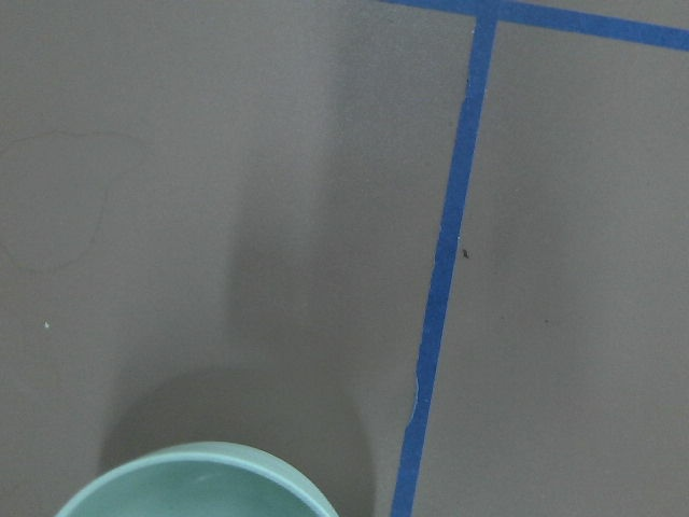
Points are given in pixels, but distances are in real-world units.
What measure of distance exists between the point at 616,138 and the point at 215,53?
0.20 m

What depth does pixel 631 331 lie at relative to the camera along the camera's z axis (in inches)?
9.51

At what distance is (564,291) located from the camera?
242mm

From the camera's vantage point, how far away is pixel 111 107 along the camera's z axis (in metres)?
0.24

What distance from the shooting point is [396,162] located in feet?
0.79

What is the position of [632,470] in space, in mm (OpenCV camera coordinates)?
(141, 105, 242)

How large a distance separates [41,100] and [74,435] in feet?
0.55

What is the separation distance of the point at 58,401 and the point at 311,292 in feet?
0.45

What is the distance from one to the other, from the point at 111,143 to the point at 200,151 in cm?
4.4

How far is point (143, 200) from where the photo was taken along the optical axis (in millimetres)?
243

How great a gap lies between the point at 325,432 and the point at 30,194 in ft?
0.61

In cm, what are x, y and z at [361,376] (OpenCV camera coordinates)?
(0.8, 5.9, 24.3)

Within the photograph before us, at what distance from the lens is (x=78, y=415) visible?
24.5cm

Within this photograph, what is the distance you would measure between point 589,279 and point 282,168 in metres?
0.16

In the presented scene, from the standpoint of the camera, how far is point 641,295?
0.791ft

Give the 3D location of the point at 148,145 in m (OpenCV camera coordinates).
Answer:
(-0.096, -0.054, 0.243)

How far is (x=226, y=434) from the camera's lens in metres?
0.24

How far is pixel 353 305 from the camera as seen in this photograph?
24.3cm
